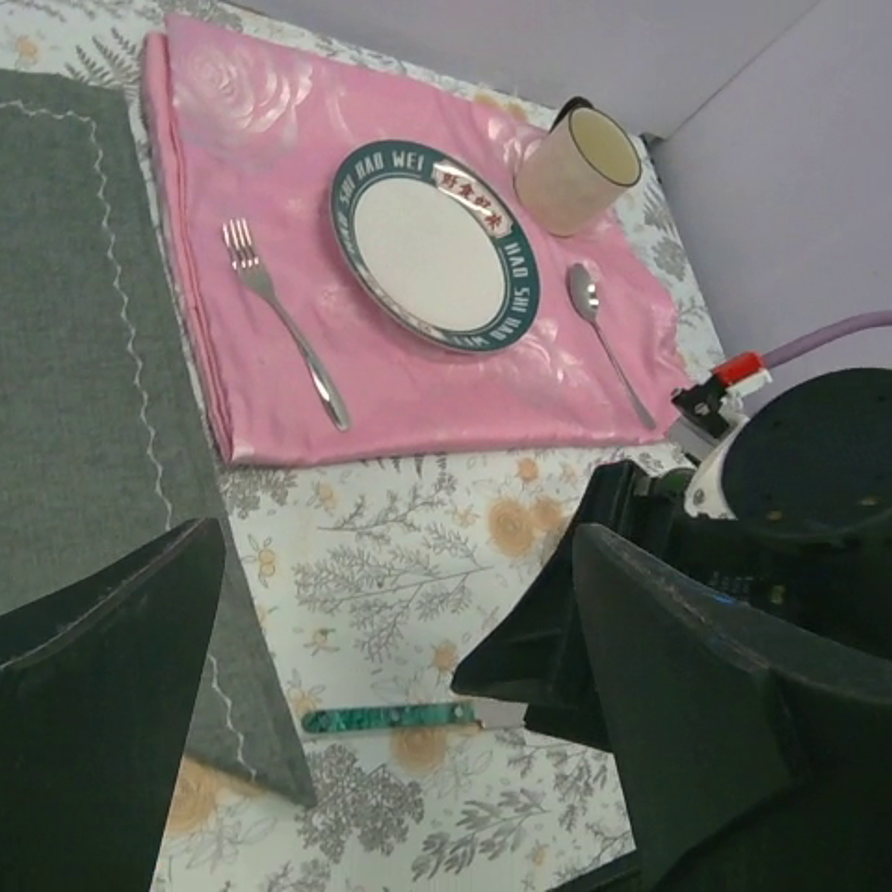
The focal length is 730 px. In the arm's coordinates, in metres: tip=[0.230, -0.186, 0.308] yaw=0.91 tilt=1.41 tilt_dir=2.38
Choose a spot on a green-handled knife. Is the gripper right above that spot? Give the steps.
Green-handled knife: pixel (426, 710)
Spot straight below the gripper: (91, 722)
Offset right in the image: about 0.193 m
Offset up in the image: about 0.022 m
Image right, in the arm's axes = (cos(yaw), sin(yaw)) = (cos(0.91), sin(0.91)) = (0.614, 0.790)
Image up, in the arm's axes = (-sin(yaw), cos(yaw)) = (-0.790, 0.614)
Move = offset right * image right + offset up * image up = 0.193 * (0.614, 0.790) + 0.022 * (-0.790, 0.614) = (0.101, 0.166) m
Target = tip + move = (0.230, -0.186) + (0.101, 0.166) = (0.331, -0.020) m
Distance to move = sqrt(0.101^2 + 0.166^2) = 0.194 m
Lined up (within 0.02 m)? 0.194 >= 0.02, so no
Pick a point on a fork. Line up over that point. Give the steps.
Fork: pixel (249, 268)
Spot straight below the gripper: (91, 722)
Offset right in the image: about 0.041 m
Offset up in the image: about 0.302 m
Image right, in the arm's axes = (cos(yaw), sin(yaw)) = (cos(0.91), sin(0.91)) = (0.614, 0.790)
Image up, in the arm's axes = (-sin(yaw), cos(yaw)) = (-0.790, 0.614)
Move = offset right * image right + offset up * image up = 0.041 * (0.614, 0.790) + 0.302 * (-0.790, 0.614) = (-0.213, 0.218) m
Target = tip + move = (0.230, -0.186) + (-0.213, 0.218) = (0.017, 0.032) m
Distance to move = sqrt((-0.213)^2 + 0.218^2) = 0.305 m
Lined up to begin with (within 0.02 m)? 0.305 >= 0.02, so no
